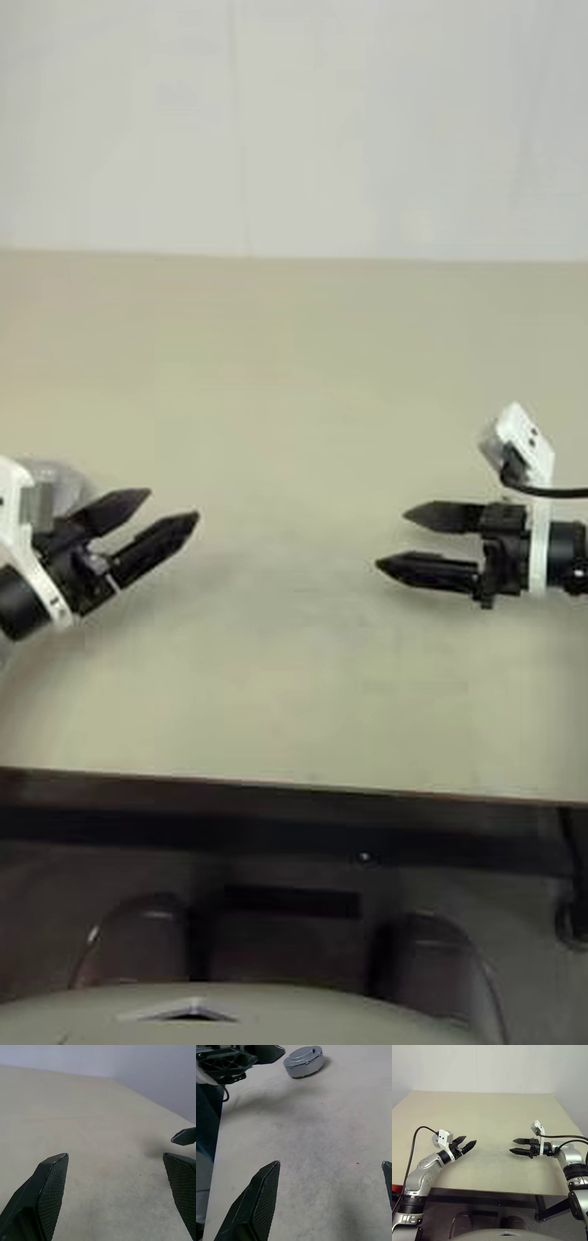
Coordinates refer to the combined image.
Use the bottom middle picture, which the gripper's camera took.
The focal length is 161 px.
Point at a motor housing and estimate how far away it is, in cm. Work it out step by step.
Position in the image: (304, 1062)
Endpoints: (285, 1068), (323, 1055)
Size in the image = sqrt((323 - 285)^2 + (1068 - 1055)^2) = 40 px
True size: about 7.8 cm
Depth = focal length * true size / size in the image = 161 * 7.8 / 40 = 31.4 cm
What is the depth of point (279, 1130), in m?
0.23
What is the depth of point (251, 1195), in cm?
6.9
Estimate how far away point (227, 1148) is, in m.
0.24
